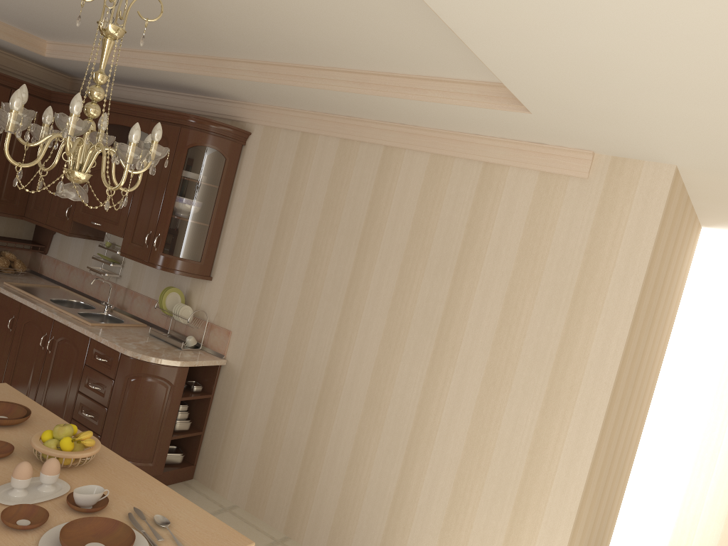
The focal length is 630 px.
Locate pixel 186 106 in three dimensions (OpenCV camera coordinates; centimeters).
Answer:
(-127, -119, 450)

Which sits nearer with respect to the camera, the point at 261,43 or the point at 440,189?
the point at 261,43

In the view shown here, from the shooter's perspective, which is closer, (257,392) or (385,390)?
(385,390)

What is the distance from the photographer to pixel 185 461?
4.16 m

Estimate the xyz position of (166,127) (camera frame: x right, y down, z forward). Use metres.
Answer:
(-1.30, -0.96, 4.16)

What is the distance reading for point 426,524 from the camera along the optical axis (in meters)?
3.29

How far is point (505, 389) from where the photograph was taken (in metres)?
3.14

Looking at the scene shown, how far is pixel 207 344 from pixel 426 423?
5.40 feet

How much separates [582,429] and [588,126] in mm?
1380

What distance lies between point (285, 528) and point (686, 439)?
3.22 meters

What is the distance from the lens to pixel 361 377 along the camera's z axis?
3578mm

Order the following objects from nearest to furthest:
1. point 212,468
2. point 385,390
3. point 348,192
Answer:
point 385,390 → point 348,192 → point 212,468

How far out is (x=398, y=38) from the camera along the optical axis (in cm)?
241

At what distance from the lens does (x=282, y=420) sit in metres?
3.84

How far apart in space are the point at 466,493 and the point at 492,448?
273 mm

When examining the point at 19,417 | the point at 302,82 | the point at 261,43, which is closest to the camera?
the point at 19,417

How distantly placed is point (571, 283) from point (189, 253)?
2406 millimetres

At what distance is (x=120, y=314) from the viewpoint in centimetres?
457

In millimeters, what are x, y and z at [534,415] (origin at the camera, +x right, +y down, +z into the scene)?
(826, 691, 3058)

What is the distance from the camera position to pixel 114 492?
2.15 metres

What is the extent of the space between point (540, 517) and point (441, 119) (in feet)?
6.54

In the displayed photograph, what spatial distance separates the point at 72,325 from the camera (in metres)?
4.02

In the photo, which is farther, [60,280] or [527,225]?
[60,280]
